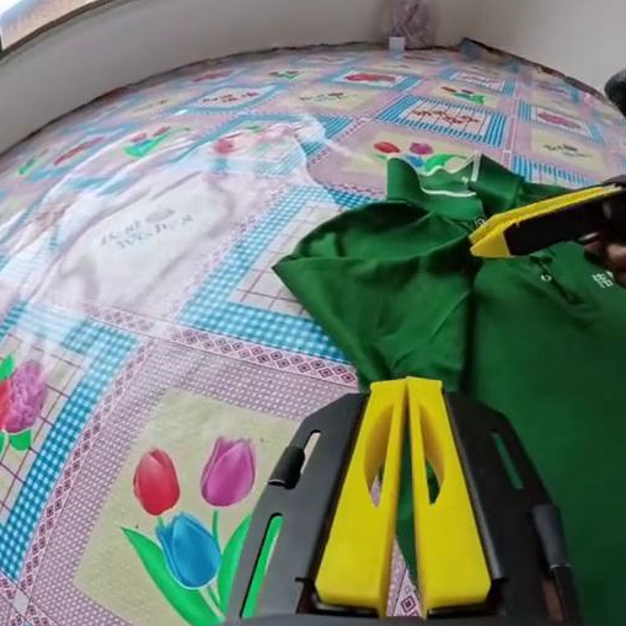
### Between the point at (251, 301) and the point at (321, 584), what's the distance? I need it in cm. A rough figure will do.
roughly 28 centimeters

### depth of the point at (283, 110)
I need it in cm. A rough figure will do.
roughly 70 centimeters

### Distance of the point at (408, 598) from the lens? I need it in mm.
roughly 152 millimeters

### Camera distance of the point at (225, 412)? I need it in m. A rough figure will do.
roughly 0.25 meters

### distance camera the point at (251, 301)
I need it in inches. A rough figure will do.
roughly 13 inches

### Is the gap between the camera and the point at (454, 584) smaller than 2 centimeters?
no

